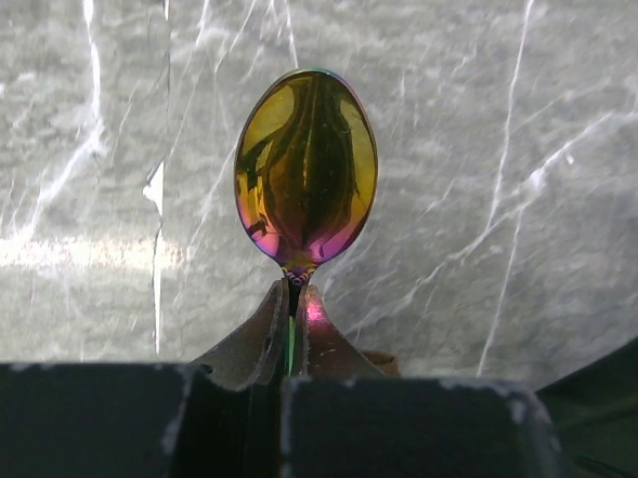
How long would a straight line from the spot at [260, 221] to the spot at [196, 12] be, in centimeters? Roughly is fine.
17 centimeters
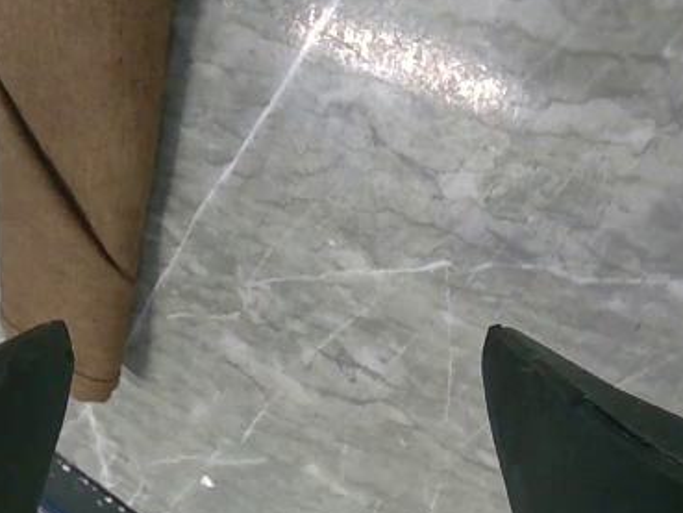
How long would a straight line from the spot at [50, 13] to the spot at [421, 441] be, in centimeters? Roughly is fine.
21 centimeters
